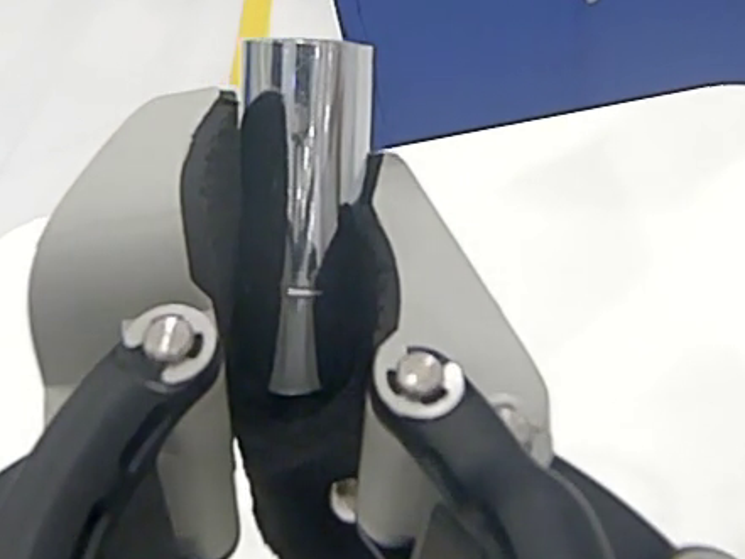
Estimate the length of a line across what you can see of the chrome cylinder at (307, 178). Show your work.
Physical size ~ 4.6 cm
Endpoints: (307, 37), (307, 387)
Apparent size = 387 - 37 = 350 px
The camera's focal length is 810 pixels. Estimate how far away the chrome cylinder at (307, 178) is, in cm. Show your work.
Depth = focal length * physical size / apparent size = 810 * 4.6 / 350 = 10.6 cm
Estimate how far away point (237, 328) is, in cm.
10.9
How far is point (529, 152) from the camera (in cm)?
55.6
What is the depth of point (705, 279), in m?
0.42
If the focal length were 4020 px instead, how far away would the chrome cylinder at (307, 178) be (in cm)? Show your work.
Depth = focal length * physical size / apparent size = 4020 * 4.6 / 350 = 52.8 cm
